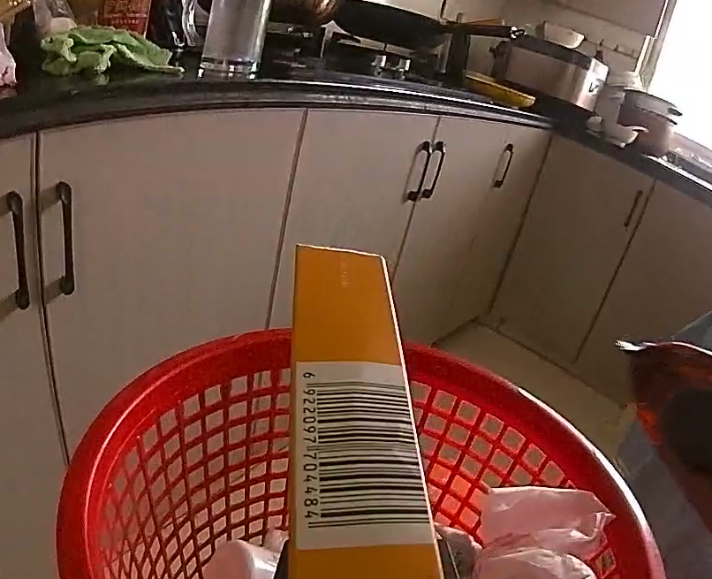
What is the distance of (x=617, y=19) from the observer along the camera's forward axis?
1.85m

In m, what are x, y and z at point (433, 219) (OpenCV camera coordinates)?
(0.174, -0.163, 1.233)

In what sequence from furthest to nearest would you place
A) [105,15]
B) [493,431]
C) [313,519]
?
[105,15]
[493,431]
[313,519]

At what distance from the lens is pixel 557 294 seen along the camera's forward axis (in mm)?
1742

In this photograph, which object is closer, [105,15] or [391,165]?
[105,15]

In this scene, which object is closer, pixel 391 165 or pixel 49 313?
pixel 49 313

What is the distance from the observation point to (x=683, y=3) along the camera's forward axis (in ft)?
5.67

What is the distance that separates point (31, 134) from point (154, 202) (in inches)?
7.48

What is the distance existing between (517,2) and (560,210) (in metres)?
1.09

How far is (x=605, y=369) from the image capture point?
1679mm

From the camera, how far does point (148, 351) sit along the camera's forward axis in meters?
0.70

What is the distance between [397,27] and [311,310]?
124.1cm

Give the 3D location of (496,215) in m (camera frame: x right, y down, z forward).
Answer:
(0.400, -0.226, 1.538)

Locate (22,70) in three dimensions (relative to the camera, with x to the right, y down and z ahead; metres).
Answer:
(-0.369, -0.272, 0.498)

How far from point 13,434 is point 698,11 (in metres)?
2.53

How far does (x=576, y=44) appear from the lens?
155.9cm

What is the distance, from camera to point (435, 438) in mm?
247

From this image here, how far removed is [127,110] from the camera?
1.717 ft

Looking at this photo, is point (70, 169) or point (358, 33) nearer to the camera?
point (70, 169)

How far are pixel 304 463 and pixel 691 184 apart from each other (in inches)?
67.21

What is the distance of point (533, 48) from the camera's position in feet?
5.21

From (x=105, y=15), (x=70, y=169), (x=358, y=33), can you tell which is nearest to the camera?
(x=70, y=169)

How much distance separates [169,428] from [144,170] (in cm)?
45.0
